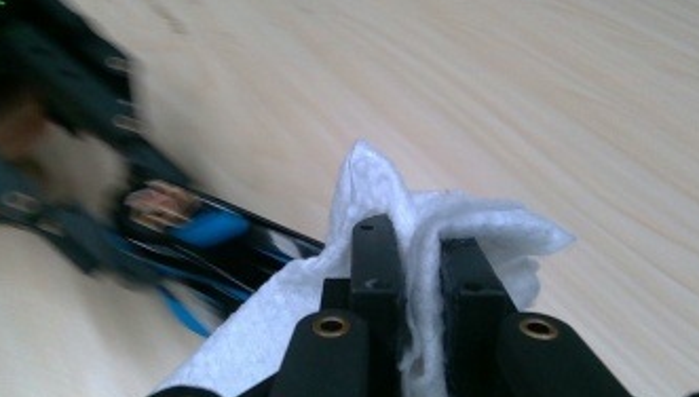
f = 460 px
### Let me know the depth of the white wipe @ 442,229. Roughly is fine. Reply in plain English.
Estimated at 9 cm.

### What is the direct line distance between pixel 155,100 and the white wipe @ 442,229? Roughly is fine. Reply in plain English.
About 23 cm.

### Which object has the greater depth, pixel 666,265 or pixel 93,385? Reply in plain English.
Probably pixel 666,265.

### Please give distance of pixel 412,208 from pixel 258,191. Roughly is fine. Reply in plain English.
My estimate is 14 cm.

### When you look at this picture and think about how far things are from the camera, which would you say is nearer, pixel 155,100 or pixel 645,303? Reply in plain English.
Pixel 645,303 is closer to the camera.

### Estimate depth: pixel 442,150. Roughly is fine. Reply in plain English.
About 24 cm from the camera.

### How far from pixel 442,150 is pixel 666,265? Roughly is fine. Reply in plain English.
About 11 cm apart.

